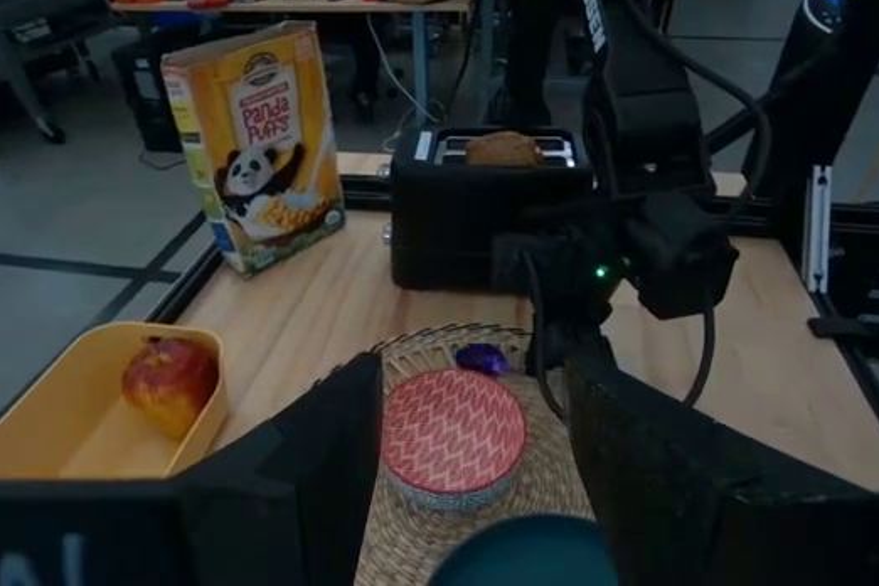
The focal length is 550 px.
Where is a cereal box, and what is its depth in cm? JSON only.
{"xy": [248, 91], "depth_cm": 58.6}
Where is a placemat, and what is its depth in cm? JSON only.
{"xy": [413, 534], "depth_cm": 42.1}
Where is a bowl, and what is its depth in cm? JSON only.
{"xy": [453, 435], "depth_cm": 41.9}
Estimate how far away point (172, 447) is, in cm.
48.8
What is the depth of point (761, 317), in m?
0.604
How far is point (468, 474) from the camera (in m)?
0.392
